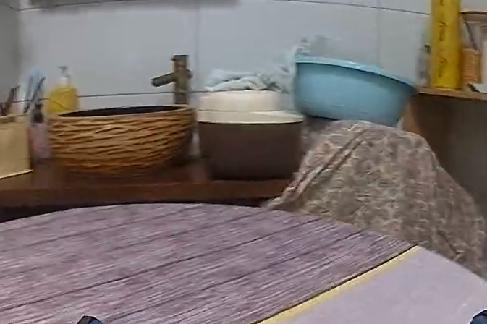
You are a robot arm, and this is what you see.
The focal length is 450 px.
- width across the wicker basket at x=116, y=141: 14.5 centimeters
